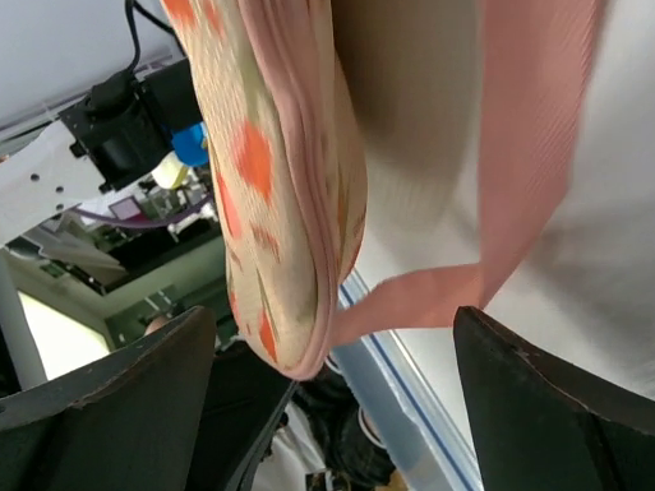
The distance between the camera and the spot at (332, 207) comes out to 0.140 meters.
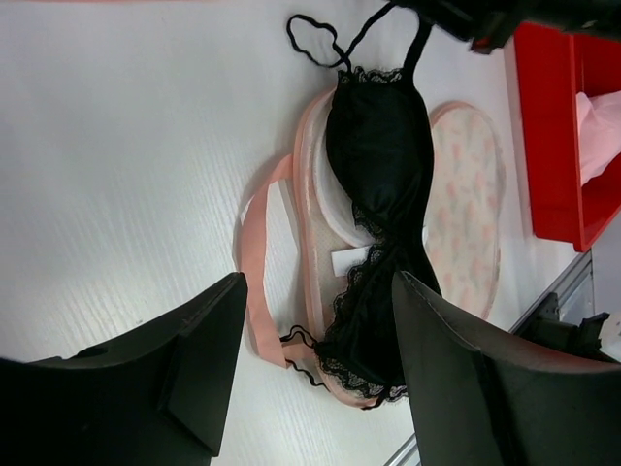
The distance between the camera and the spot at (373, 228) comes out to 0.363 meters.
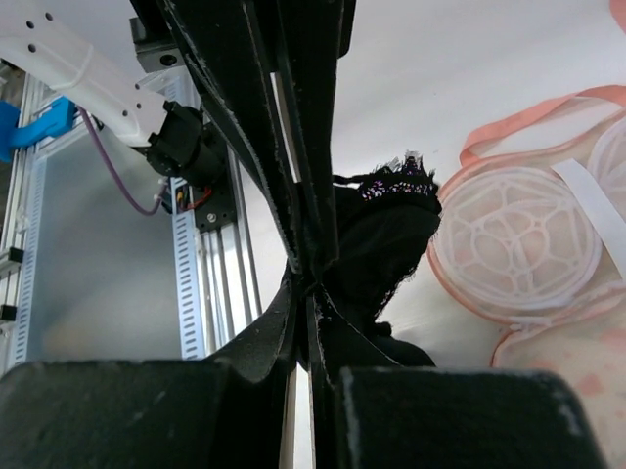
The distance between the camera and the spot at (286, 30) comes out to 0.089 meters.
